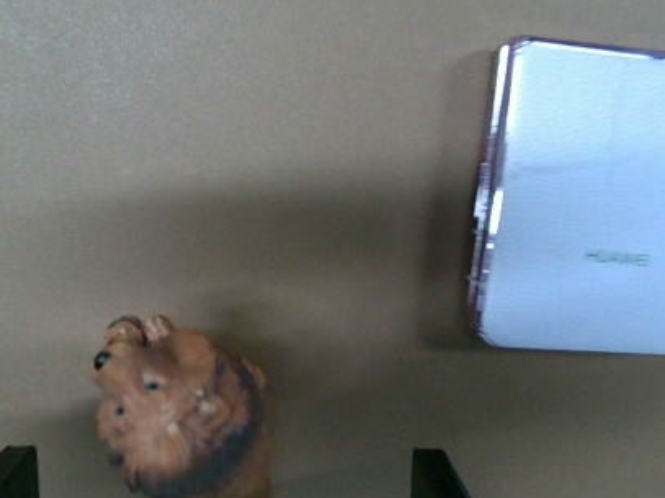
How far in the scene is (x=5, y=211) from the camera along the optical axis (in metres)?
0.175

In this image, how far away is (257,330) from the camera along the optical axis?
194 mm

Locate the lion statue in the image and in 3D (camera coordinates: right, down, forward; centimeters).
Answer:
(190, 444), at (-2.8, 3.8, 12.1)

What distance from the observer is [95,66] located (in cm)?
17.1

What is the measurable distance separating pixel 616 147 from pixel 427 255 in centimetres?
6.2

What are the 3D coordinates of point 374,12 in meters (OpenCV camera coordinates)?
(0.012, -0.068, 0.181)

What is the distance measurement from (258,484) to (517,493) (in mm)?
115

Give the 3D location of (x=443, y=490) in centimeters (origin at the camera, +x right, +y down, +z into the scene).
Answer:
(2.2, 4.9, 13.2)

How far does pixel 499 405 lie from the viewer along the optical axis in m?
0.213

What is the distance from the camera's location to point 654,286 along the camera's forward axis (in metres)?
0.200

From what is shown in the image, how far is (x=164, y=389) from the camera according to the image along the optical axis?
4.78 inches

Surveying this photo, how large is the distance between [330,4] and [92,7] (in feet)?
0.220

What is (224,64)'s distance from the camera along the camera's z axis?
0.580 feet

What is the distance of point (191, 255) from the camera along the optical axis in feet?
0.612

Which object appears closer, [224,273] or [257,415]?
[257,415]

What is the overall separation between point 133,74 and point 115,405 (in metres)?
0.096

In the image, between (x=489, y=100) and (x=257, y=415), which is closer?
(x=257, y=415)

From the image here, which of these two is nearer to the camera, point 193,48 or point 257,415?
point 257,415
